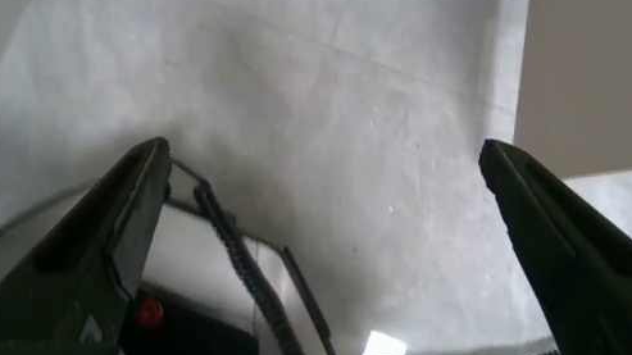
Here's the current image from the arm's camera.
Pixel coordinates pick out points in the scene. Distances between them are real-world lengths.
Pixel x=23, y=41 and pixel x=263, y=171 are 53.0 cm apart.
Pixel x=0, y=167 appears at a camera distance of 74.6 cm.
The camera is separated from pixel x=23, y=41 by 76.1 cm.
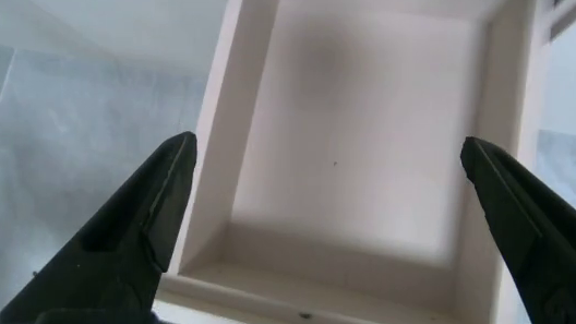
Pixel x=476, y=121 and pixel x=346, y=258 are 27.4 cm apart.
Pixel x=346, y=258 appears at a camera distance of 51.0 cm.
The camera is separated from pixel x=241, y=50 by 47.0 cm.
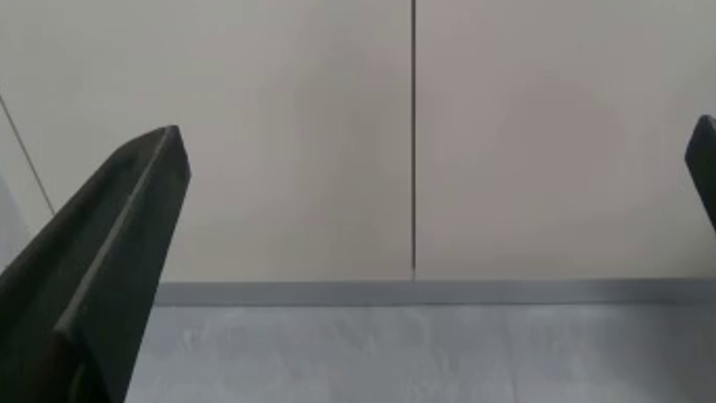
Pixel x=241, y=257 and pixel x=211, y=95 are 23.4 cm apart.
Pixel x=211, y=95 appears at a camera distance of 67.3 cm.
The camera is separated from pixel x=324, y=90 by 66.6 cm.
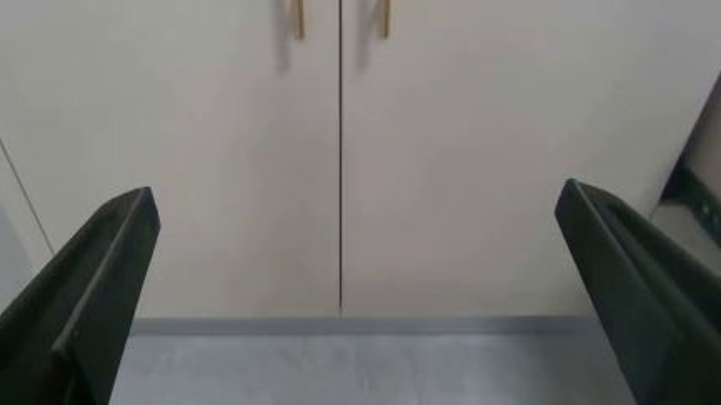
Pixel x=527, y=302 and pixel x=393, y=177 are 32.6 cm apart.
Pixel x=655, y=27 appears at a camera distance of 58.7 cm.
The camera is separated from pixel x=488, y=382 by 89.4 cm.
